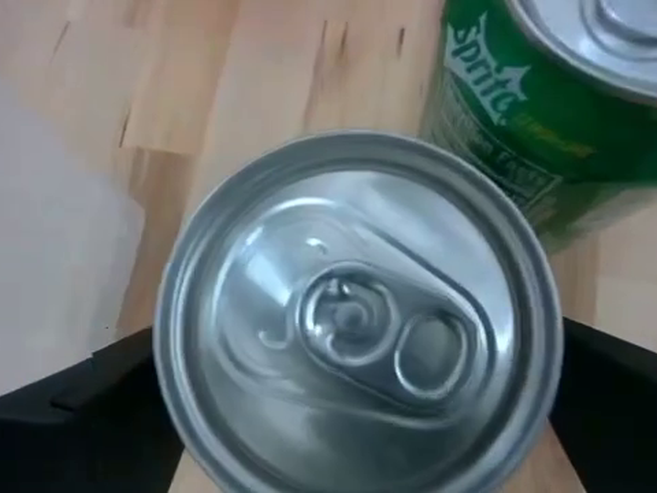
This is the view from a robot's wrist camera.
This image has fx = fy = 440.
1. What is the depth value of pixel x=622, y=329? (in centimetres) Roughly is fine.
About 17 cm.
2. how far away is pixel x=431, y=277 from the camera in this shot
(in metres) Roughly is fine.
About 0.06 m.
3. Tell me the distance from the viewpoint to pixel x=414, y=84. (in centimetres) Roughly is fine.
About 20 cm.
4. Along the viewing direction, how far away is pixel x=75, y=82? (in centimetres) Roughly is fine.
About 22 cm.
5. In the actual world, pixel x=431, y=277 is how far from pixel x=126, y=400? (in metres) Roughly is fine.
About 0.05 m.
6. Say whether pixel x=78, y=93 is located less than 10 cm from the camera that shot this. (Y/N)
N.
